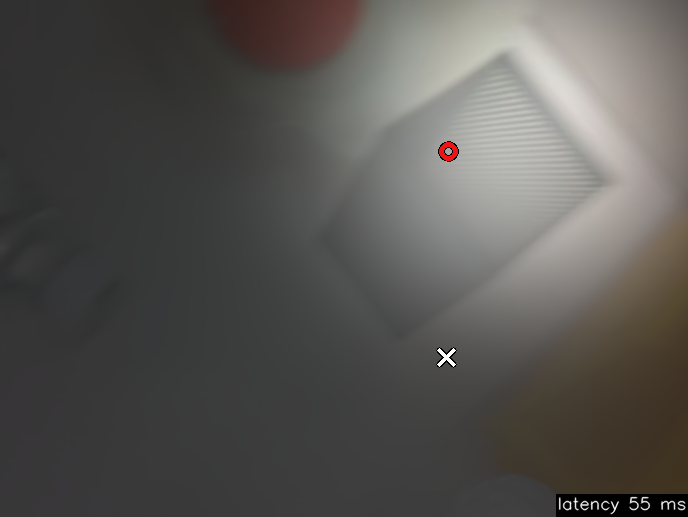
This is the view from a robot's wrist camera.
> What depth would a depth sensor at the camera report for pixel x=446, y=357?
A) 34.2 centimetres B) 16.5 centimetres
A)
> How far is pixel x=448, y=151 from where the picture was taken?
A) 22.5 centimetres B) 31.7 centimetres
B)
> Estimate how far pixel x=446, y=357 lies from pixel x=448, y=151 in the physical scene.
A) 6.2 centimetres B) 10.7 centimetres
B)
